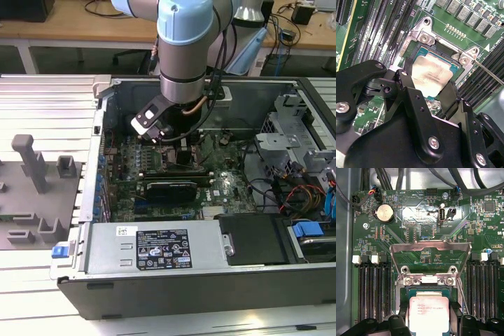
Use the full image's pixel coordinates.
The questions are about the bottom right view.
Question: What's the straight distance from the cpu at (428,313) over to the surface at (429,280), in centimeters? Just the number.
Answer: 3.5

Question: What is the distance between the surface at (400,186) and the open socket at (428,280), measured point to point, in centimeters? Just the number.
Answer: 12.9

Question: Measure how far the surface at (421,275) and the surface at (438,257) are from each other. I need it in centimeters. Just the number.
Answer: 2.8

